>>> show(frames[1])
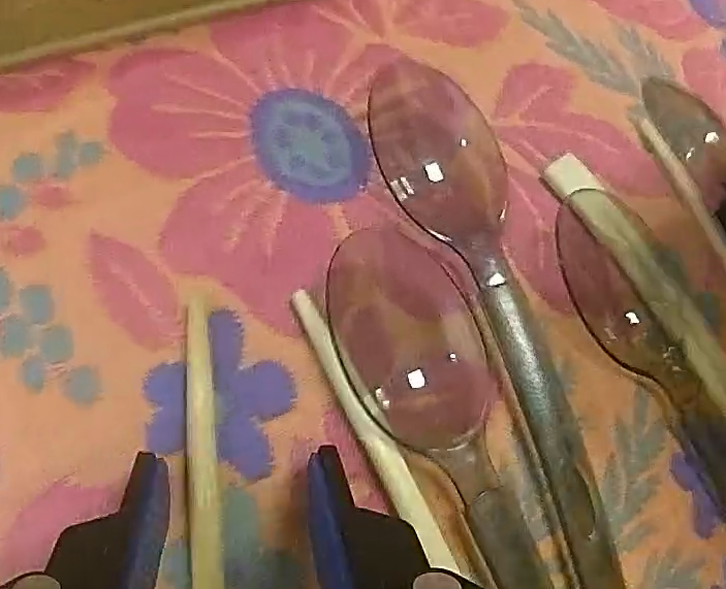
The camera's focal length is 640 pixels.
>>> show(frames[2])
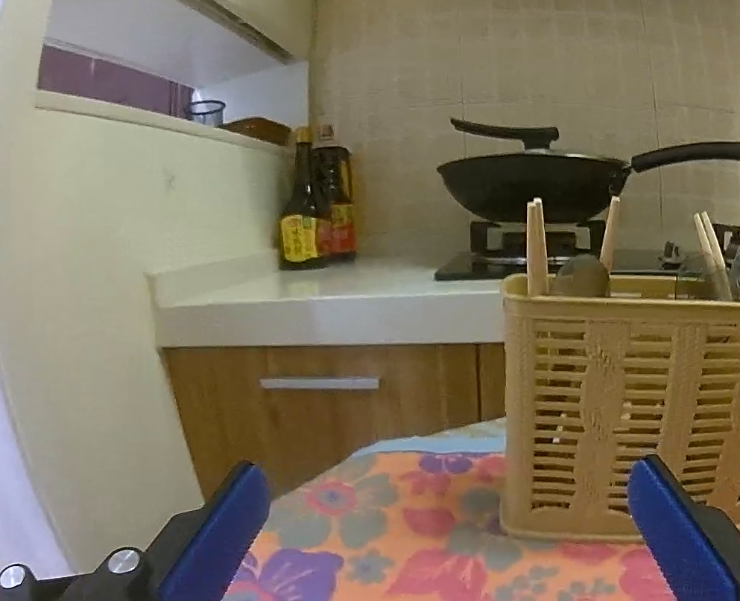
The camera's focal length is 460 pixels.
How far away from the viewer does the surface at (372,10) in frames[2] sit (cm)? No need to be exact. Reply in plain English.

Somewhere near 98cm.

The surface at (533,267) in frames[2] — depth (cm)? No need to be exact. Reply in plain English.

Roughly 20cm from the viewpoint.

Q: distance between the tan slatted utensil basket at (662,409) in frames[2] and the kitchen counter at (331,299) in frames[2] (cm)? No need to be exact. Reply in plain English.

Best guess: 35cm.

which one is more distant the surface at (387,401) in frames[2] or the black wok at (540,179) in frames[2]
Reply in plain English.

I think the black wok at (540,179) in frames[2].

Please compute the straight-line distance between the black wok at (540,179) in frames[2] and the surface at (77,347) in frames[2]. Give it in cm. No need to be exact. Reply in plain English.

61cm or so.

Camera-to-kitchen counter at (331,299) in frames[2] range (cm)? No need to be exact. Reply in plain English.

Its depth is about 48cm.

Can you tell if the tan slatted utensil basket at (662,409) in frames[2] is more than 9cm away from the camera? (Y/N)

Y.

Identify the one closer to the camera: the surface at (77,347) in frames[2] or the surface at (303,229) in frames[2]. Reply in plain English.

Looks like the surface at (77,347) in frames[2].

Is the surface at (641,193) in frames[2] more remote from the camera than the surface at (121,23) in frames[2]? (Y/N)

Y.

